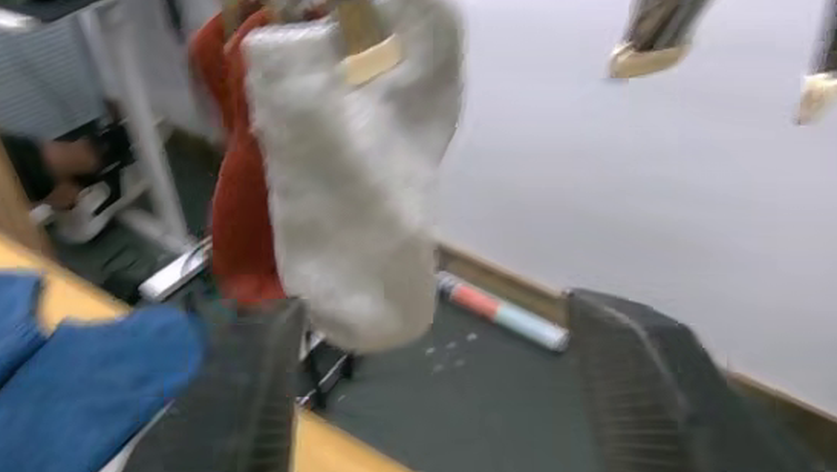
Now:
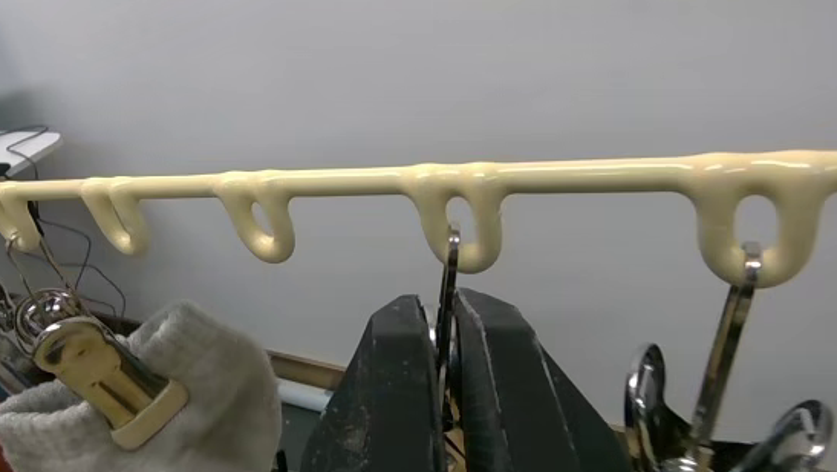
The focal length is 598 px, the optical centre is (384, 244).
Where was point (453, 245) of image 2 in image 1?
moved
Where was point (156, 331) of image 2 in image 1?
moved
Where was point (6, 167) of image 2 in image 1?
out of view
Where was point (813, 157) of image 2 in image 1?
out of view
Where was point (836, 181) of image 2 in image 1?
out of view
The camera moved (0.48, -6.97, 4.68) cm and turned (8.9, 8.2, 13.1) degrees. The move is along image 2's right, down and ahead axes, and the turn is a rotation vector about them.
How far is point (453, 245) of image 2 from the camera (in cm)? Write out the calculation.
Match in image 1: it moved, so can't triangulate
Estimated depth ~ 10.4 cm
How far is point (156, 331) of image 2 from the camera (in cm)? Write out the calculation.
Match in image 1: it moved, so can't triangulate
Estimated depth ~ 14.4 cm
